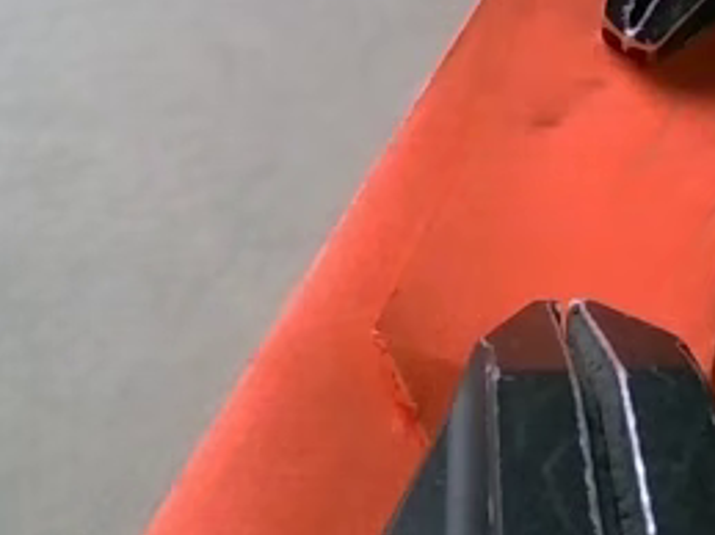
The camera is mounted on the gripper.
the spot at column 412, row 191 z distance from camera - 5 inches
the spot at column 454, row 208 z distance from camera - 5 inches
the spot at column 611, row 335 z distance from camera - 3 inches
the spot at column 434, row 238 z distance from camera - 4 inches
